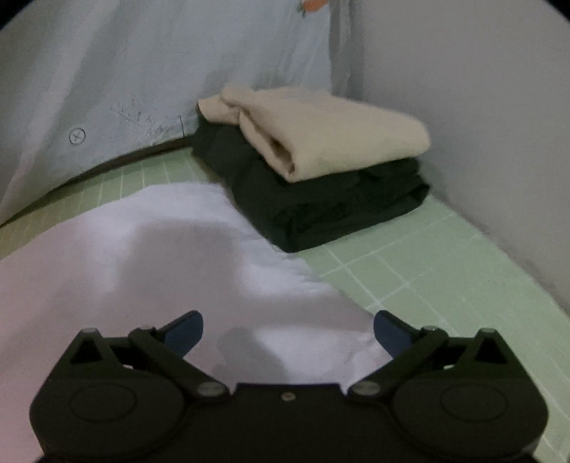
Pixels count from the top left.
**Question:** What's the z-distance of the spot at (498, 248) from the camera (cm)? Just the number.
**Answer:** 24.6

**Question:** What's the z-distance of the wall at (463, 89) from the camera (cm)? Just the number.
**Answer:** 22.4

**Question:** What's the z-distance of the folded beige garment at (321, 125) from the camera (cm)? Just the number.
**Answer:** 20.5

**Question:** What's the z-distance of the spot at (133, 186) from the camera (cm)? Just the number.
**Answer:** 33.3

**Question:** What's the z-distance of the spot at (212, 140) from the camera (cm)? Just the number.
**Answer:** 30.6

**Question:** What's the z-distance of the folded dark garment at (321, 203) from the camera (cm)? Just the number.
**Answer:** 22.8

